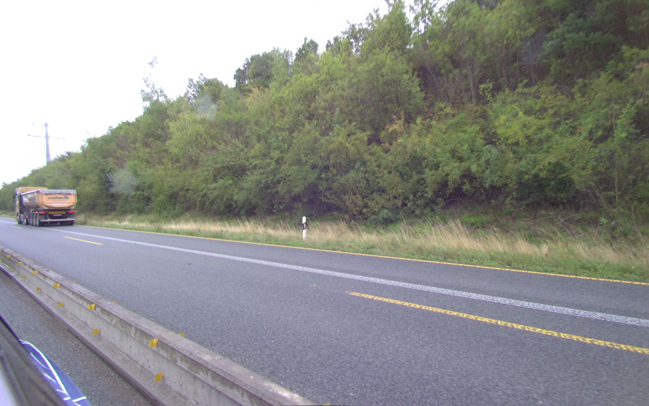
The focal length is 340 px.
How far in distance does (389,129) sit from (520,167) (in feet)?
21.4

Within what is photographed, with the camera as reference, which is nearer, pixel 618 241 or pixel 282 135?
pixel 618 241

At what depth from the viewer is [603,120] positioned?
1021cm

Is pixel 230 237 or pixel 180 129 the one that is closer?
pixel 230 237

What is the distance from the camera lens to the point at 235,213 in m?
20.6

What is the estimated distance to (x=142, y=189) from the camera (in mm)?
30144

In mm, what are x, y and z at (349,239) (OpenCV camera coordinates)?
(1022, 1272, 11672)

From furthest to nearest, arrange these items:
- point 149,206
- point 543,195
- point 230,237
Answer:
point 149,206
point 230,237
point 543,195

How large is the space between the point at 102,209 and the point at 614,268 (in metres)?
41.3

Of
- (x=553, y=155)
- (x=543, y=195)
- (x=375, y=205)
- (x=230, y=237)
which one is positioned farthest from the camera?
(x=230, y=237)

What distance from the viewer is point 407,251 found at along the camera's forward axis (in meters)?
9.78

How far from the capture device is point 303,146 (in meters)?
17.7

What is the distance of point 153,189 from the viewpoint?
1091 inches

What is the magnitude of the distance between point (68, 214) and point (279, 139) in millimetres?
19517

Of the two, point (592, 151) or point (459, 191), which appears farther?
point (459, 191)

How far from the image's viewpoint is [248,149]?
2246 cm

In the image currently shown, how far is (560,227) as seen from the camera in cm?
995

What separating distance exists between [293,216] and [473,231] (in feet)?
29.6

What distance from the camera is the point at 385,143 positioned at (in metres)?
17.8

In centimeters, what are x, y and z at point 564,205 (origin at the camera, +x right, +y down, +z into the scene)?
(740, 11, 1017)

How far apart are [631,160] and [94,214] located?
4530 cm

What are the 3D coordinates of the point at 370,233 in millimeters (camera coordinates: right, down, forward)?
(2010, 1233, 13345)

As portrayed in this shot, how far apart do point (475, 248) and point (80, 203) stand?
29.3m
